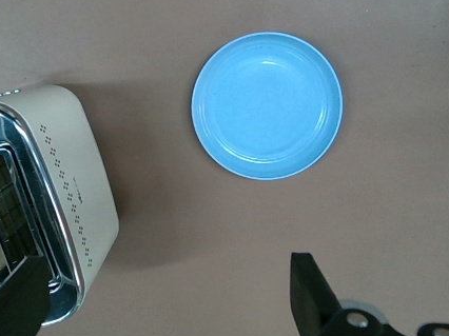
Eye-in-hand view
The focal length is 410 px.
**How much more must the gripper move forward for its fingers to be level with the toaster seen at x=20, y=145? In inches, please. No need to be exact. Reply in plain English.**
The forward offset of the toaster seen at x=20, y=145 from the gripper's fingertips along the tool axis is 9 inches.

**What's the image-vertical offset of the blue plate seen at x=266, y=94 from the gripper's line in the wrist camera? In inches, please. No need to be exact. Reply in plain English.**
In tool coordinates, the vertical delta from the gripper's pointing axis to the blue plate seen at x=266, y=94 is 2 inches up.

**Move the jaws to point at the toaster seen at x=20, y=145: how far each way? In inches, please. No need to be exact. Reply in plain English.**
To line the gripper up with the toaster seen at x=20, y=145, it should move 6 inches to the left and 0 inches up.

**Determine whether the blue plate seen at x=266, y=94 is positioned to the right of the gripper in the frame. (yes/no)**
yes

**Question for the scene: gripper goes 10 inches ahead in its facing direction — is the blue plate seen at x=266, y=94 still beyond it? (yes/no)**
yes

